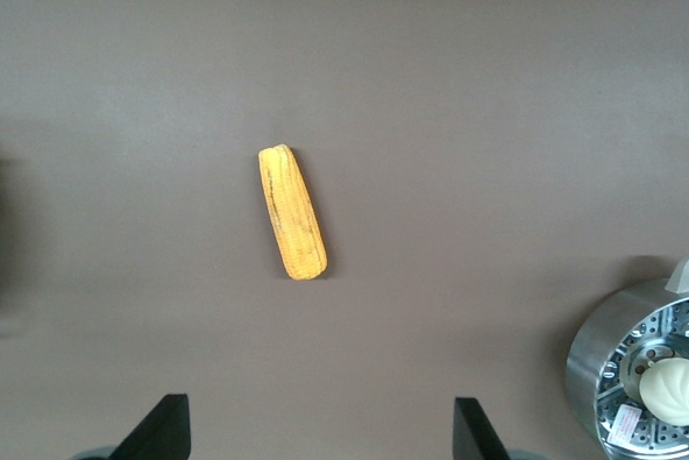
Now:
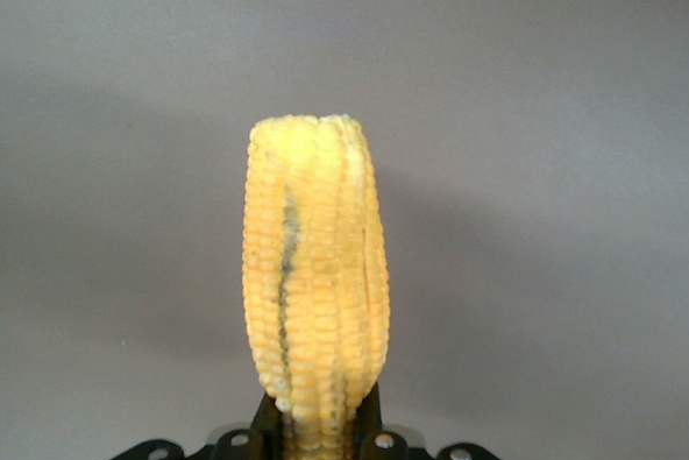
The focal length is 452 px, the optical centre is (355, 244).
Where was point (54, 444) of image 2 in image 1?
[193, 337]
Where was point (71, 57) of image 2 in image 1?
[162, 123]
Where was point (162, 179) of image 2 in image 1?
[215, 169]
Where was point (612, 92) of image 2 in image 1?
[432, 51]
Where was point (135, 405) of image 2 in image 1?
[230, 302]
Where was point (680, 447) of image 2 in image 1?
[575, 253]
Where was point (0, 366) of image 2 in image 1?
[158, 295]
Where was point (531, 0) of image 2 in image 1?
[370, 22]
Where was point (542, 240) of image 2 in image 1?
[425, 142]
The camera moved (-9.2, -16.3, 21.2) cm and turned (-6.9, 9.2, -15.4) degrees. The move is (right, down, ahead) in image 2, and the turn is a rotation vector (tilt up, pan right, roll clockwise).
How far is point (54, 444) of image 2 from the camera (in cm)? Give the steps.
Same point in image 1: (193, 337)
Lens distortion: small
With the camera's turn undone = (193, 337) rotated by (6.9, -9.2, 15.4) degrees = (95, 228)
Shift in y = 228 − 444 = -216 px
Pixels from centre = 228 − 244 = -16 px
Depth = (focal length × move down − pixels from centre × move ahead) ÷ shift = (452 × (-16.3) − (-16) × 21.2) ÷ (-216) = (-7367.6 − (-339.2)) ÷ (-216) = -7028.4 ÷ (-216) = 32.5 cm
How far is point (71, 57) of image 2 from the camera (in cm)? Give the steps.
Same point in image 1: (162, 123)
Lens distortion: small
With the camera's turn undone = (162, 123) rotated by (6.9, -9.2, 15.4) degrees = (111, -15)
Shift in y = -15 − 57 = -72 px
Pixels from centre = -15 − 244 = -259 px
Depth = (focal length × move down − pixels from centre × move ahead) ÷ shift = (452 × (-16.3) − (-259) × 21.2) ÷ (-72) = (-7367.6 − (-5490.8)) ÷ (-72) = -1876.8 ÷ (-72) = 26.1 cm
